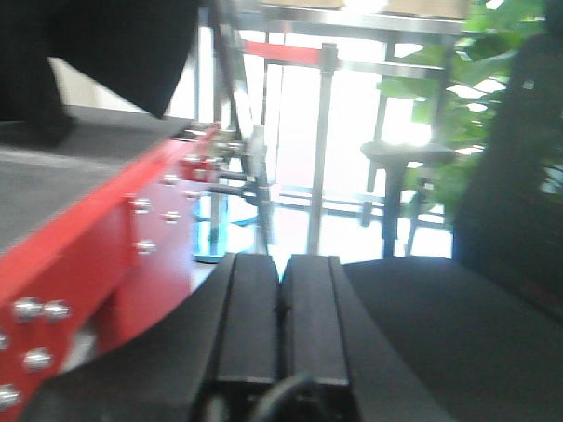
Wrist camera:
the spot at pixel <490, 244> depth from viewpoint: 97 cm
the spot at pixel <531, 89> observed depth: 92 cm
nearer the camera, the spot at pixel <153, 240> or the spot at pixel <534, 156>: the spot at pixel <153, 240>
more distant of the spot at pixel <137, 95> / the spot at pixel <269, 348>: the spot at pixel <137, 95>
measured depth of the spot at pixel <500, 195>: 95 cm
range the spot at pixel <531, 89> to the spot at pixel <490, 244>: 32 cm
